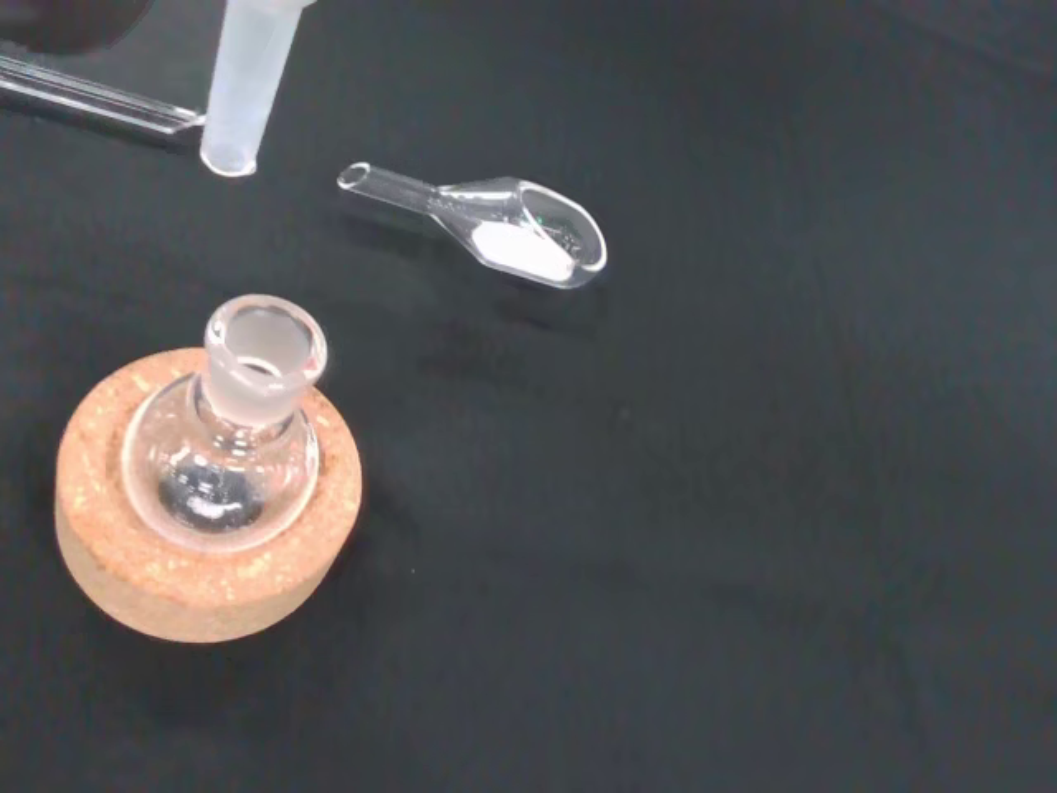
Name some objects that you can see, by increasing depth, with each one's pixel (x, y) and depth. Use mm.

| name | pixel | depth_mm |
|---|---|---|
| round-bottom glass flask | [225, 456] | 254 |
| glass weighing funnel | [527, 230] | 398 |

